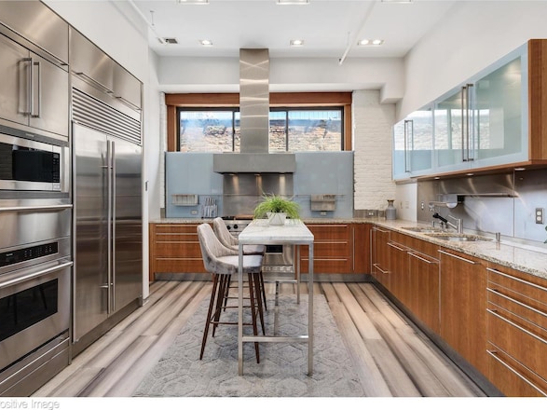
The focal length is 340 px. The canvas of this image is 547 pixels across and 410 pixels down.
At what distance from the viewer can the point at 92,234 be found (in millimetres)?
2868

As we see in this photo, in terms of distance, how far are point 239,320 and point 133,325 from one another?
5.02 feet

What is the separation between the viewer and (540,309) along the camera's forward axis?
63.6 inches

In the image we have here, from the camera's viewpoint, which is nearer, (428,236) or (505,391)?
(505,391)

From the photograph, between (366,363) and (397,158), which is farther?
(397,158)

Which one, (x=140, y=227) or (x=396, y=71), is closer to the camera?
(x=140, y=227)

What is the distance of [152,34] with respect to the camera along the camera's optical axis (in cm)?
450

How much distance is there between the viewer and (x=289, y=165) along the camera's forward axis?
500 centimetres

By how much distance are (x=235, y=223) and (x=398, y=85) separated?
126 inches

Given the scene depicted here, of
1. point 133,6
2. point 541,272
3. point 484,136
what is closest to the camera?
point 541,272

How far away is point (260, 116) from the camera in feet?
16.6

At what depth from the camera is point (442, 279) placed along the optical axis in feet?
8.56

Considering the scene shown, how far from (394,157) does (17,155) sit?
4.14 meters

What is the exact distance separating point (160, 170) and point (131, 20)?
2.43 meters

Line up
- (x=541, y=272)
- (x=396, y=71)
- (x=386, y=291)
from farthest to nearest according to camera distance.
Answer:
(x=396, y=71)
(x=386, y=291)
(x=541, y=272)

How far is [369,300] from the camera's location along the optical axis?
13.7 ft

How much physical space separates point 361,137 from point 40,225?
462 centimetres

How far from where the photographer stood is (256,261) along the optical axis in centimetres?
269

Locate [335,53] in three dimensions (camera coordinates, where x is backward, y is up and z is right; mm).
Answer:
(-5102, 2246, 925)

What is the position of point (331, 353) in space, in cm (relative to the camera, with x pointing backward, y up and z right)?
(-268, -116, 45)

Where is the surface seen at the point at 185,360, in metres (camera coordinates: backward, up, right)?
(-2.56, -1.16, -0.66)

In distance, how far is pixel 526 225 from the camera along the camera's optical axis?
2.57m

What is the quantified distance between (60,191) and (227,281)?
5.08 feet
